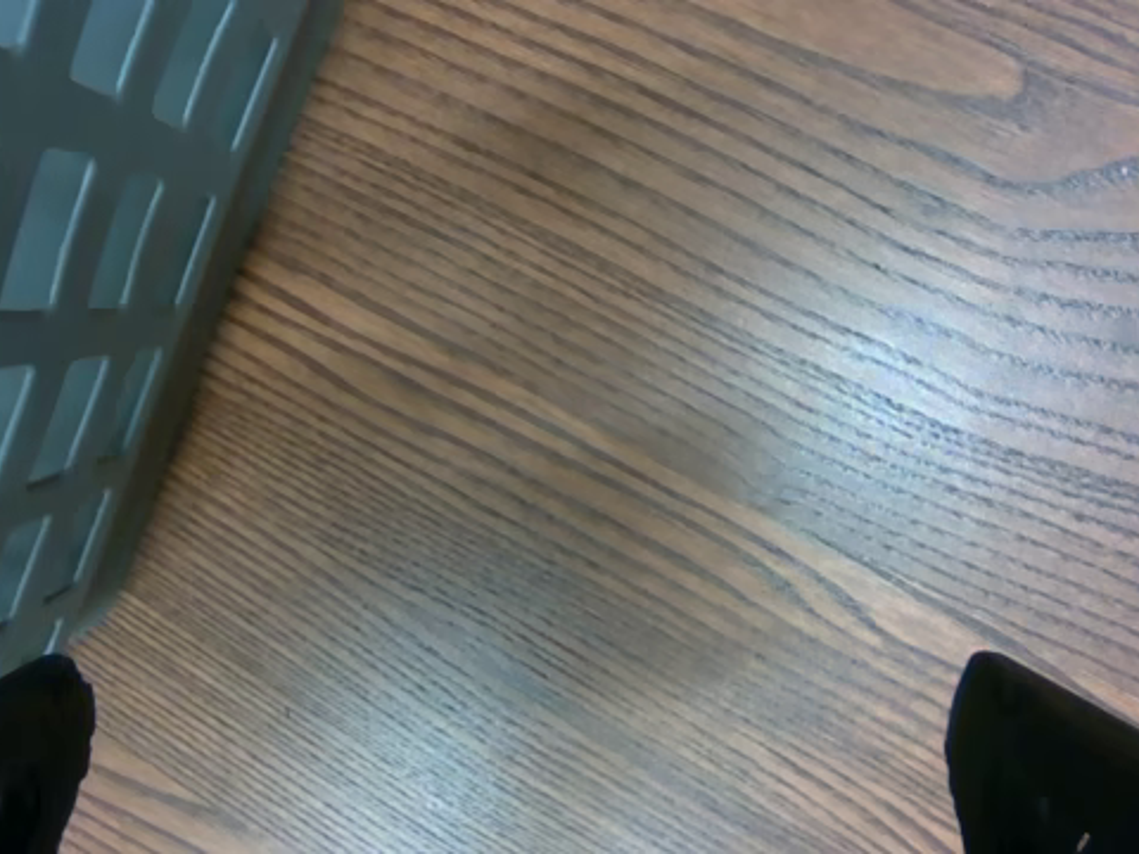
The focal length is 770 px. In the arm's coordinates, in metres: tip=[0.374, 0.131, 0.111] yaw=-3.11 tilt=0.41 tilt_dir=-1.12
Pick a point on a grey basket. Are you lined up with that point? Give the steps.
Grey basket: at (8, 153)
Where the gripper would land: (573, 516)
Error right in the image ≈ -0.083 m
Error up in the image ≈ 0.075 m
Image right, in the arm's axes = (cos(yaw), sin(yaw)) = (cos(-3.11), sin(-3.11)) = (-1.000, -0.032)
Image up, in the arm's axes = (-sin(yaw), cos(yaw)) = (0.032, -1.000)
Move = error right × image right + error up × image up = -0.083 × (-1.000, -0.032) + 0.075 × (0.032, -1.000) = (0.085, -0.072) m
Target = tip + move = (0.374, 0.131) + (0.085, -0.072) = (0.459, 0.059) m
Length of the move = √(0.085² + (-0.072)²) = 0.111 m
Lined up (within 0.02 m)? 0.111 ≥ 0.02, so no
